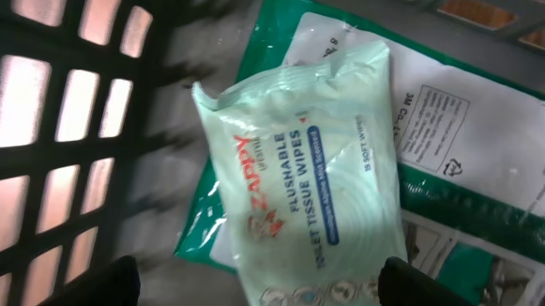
Figure out whether the mint wipes pack at <298, 123> lies left or right of the hand. Reply in plain English.
=> Easy: right.
Report the distance the mint wipes pack at <298, 123> lies ahead of the fingertips along the gripper's heading. Roughly is fine. Reply in plain English.
=> 4 centimetres along the approach axis.
Quick one: in the hand's frame, is the mint wipes pack at <298, 123> up or down from the tool line, and how far? Roughly is fine. Reply in plain English.
=> It's 4 centimetres up.
